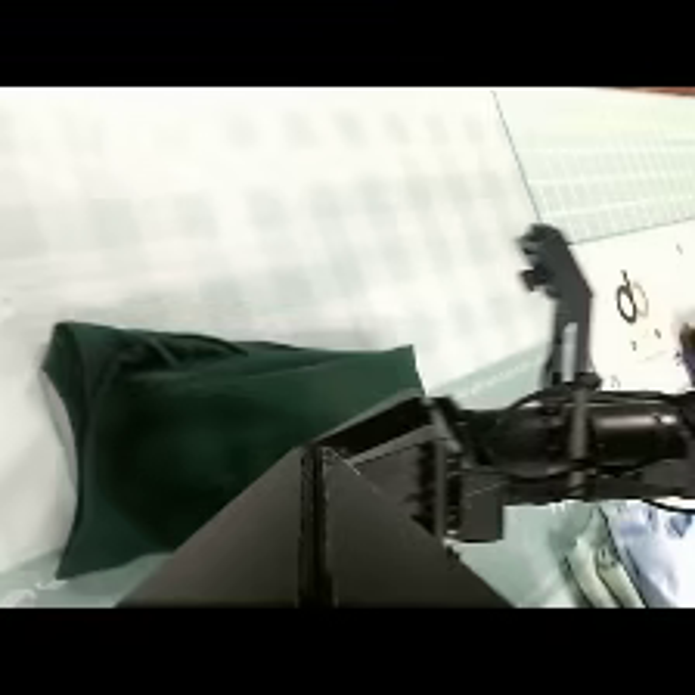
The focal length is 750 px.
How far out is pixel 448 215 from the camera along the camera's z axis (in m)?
0.84

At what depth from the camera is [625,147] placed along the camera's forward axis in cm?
122.1

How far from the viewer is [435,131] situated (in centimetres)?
86.9

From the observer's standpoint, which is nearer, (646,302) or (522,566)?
(522,566)

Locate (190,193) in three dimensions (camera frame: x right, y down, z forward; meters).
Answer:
(-0.109, -0.136, 0.610)

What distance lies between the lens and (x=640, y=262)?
3.759ft

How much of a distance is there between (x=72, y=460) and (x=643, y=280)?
0.94 metres

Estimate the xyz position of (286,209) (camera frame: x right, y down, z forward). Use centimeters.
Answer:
(-3.3, -13.6, 67.7)

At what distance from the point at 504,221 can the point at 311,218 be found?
322 mm

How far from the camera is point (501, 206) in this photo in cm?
92.0

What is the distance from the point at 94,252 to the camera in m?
0.54

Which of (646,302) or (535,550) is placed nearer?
(535,550)

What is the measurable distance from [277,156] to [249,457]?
0.939 feet

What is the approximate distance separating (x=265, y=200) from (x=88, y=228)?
0.579 ft

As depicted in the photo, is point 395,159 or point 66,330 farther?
point 395,159

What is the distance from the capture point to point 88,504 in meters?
0.47

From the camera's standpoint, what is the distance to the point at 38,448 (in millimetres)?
474

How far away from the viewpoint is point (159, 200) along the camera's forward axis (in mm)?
587

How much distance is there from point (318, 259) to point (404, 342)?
12.4cm

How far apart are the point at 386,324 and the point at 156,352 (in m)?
0.26

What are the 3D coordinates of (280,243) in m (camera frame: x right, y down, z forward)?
(-0.038, -0.103, 0.661)

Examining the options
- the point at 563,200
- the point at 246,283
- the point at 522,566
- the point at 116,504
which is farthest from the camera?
the point at 563,200

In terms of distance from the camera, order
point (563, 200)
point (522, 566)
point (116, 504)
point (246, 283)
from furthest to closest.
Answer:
1. point (563, 200)
2. point (522, 566)
3. point (246, 283)
4. point (116, 504)
